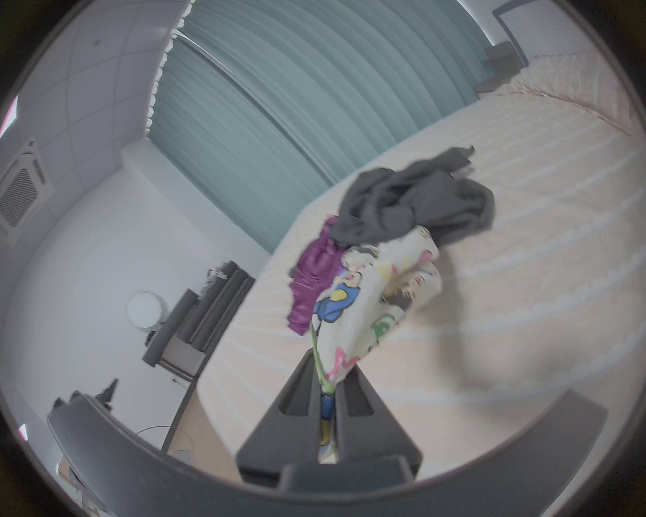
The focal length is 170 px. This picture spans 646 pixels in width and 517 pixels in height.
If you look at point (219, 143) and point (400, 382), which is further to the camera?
point (219, 143)

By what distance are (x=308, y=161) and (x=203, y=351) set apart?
229.8cm

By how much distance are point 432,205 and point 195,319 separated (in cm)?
227.0

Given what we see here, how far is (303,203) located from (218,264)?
156.7cm

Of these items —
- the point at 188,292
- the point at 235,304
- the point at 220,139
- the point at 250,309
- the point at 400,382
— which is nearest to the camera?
the point at 400,382

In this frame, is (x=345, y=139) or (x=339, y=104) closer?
(x=339, y=104)

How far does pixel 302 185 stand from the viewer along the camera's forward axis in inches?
64.59

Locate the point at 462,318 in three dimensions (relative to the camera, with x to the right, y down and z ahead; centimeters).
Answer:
(16.3, 7.0, 16.4)

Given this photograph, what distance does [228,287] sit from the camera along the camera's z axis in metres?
2.04

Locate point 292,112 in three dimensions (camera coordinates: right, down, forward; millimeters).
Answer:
(-251, -1184, 1141)

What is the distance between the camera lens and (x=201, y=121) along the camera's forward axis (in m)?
1.29

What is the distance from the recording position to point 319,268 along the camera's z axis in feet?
1.14

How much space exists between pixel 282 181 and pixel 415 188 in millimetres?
1656

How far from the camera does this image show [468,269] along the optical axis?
7.62 inches

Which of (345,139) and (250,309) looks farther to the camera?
(345,139)

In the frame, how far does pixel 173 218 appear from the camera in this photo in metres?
1.87

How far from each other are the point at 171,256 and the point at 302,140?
2.17 meters

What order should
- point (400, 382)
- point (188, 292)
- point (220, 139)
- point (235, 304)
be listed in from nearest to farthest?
point (400, 382) → point (220, 139) → point (188, 292) → point (235, 304)

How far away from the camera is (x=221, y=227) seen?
7.116 feet

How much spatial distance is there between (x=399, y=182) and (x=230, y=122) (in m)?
1.86

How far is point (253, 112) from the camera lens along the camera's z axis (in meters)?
1.18

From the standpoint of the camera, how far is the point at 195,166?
1751 millimetres

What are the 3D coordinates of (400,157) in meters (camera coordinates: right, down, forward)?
(0.344, -0.454, 0.675)
